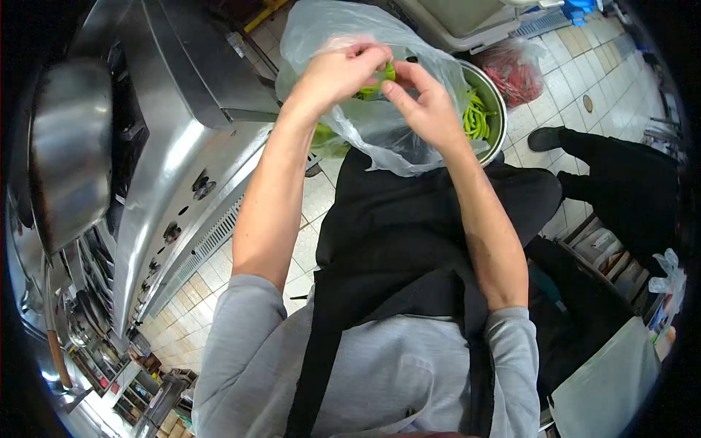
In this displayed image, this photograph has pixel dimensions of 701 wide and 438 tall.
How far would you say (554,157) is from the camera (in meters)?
0.827

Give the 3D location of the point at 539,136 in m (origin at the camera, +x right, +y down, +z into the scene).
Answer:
(0.964, -0.420, 0.801)

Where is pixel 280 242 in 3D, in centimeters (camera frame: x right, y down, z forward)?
(-8.7, 2.9, 26.2)

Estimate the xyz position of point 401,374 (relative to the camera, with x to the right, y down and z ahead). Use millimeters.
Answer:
(43, 137, 158)

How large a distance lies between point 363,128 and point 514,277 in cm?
33.1

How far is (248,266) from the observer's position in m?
0.249

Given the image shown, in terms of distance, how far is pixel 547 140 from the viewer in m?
0.802

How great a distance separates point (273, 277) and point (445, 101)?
0.314m

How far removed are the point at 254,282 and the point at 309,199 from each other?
0.837 m

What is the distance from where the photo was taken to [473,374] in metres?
0.208

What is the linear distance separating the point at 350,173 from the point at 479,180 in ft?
0.811

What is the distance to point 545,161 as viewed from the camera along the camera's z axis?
827 millimetres

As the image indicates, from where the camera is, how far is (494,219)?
0.245 metres

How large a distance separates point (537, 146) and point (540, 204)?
0.706 metres

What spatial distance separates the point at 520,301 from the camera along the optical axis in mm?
232

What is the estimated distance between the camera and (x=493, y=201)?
24.9 cm

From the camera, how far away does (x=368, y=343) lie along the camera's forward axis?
0.618 feet
